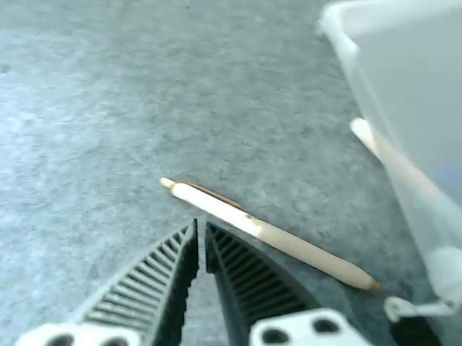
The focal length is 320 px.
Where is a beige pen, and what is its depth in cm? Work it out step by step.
Position in the image: (267, 233)
Edges: (162, 177), (378, 288)
Size in the image = sqrt((378 - 162)^2 + (288 - 177)^2) = 243 px
True size: about 13.6 cm
Distance from the camera = focal length * true size / size in the image = 320 * 13.6 / 243 = 17.9 cm
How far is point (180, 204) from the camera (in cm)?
20.0
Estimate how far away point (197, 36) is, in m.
0.262
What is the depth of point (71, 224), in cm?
20.8
